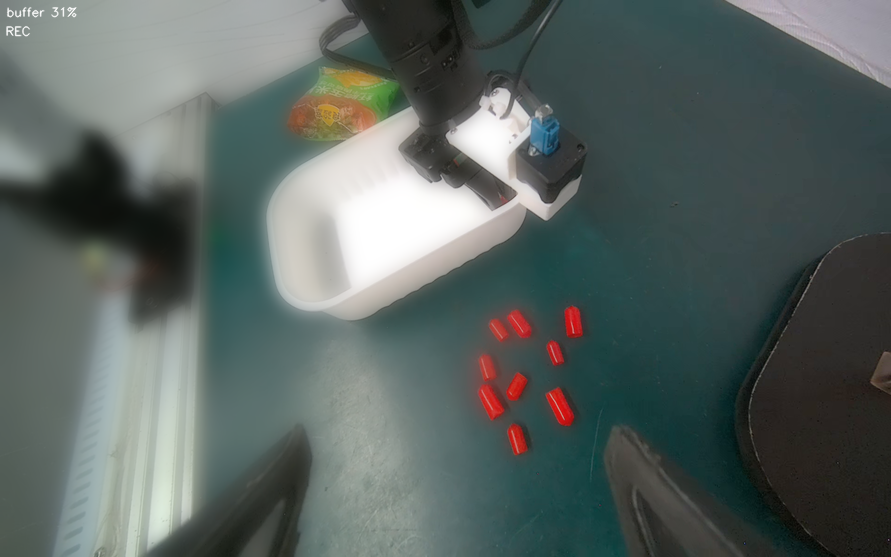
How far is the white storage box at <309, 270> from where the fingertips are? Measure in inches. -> 10.9 inches
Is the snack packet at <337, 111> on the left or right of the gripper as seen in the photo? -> left
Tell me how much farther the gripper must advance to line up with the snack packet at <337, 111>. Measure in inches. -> 14.6 inches
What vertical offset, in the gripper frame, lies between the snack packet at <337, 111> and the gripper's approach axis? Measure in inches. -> up by 3.2 inches
